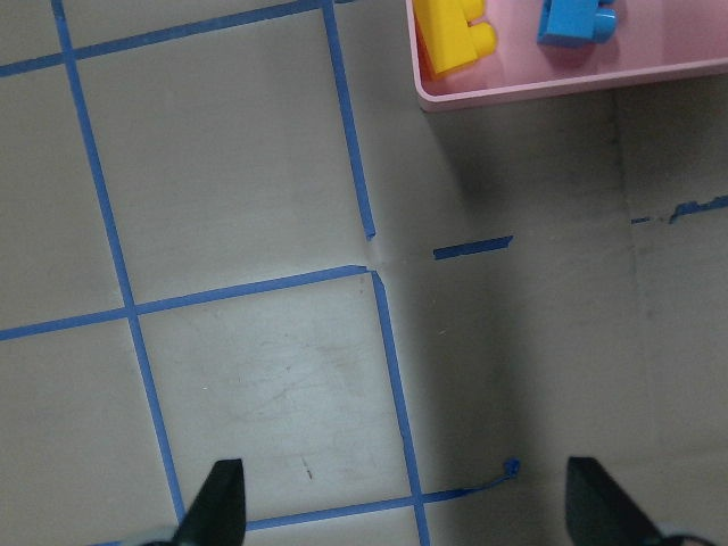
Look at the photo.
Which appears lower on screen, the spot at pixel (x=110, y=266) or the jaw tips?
the jaw tips
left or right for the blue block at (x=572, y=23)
right
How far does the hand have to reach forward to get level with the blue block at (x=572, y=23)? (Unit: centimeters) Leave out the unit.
29.4
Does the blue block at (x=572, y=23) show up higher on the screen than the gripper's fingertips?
yes
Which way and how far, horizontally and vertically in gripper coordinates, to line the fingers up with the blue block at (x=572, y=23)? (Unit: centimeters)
right: 15.1; up: 22.9
